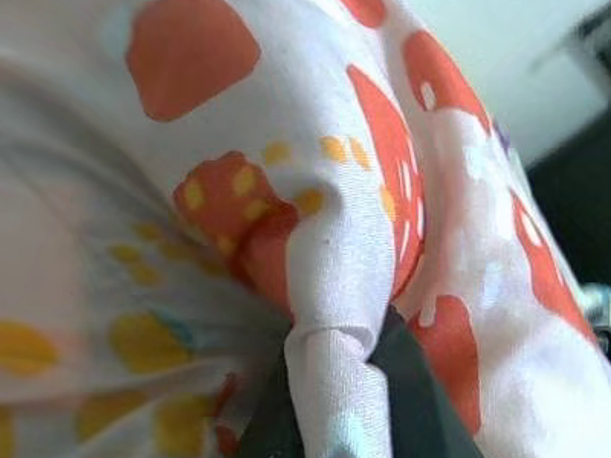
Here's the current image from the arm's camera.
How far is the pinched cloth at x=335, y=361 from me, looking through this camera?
7.5cm or so.
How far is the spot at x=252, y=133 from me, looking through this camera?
9.6cm or so.
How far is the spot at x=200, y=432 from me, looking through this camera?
9.3cm or so.
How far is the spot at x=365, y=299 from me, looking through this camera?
7.6cm or so.
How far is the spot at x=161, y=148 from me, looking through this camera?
10.5cm or so.
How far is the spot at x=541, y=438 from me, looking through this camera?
9.8cm or so.
